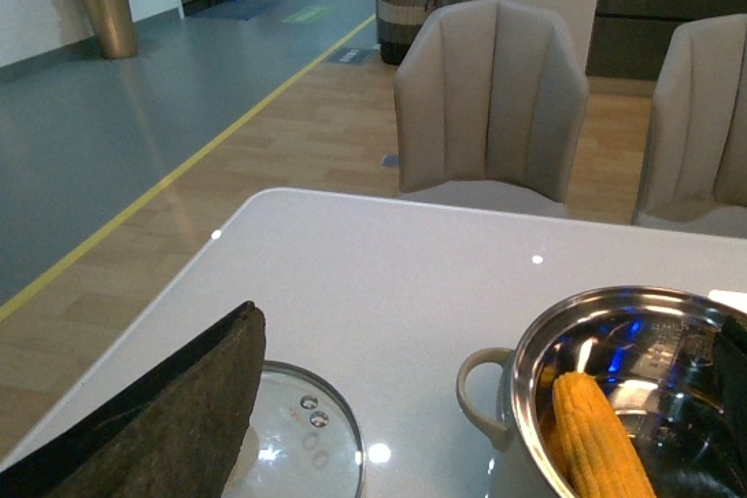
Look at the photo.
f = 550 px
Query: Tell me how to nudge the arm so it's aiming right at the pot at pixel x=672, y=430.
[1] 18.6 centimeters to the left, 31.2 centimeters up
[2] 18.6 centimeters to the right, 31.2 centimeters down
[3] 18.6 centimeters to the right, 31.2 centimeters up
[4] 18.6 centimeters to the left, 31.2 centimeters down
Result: 2
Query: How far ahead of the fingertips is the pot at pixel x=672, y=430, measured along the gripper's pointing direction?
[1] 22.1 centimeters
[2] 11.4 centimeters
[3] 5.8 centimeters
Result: 1
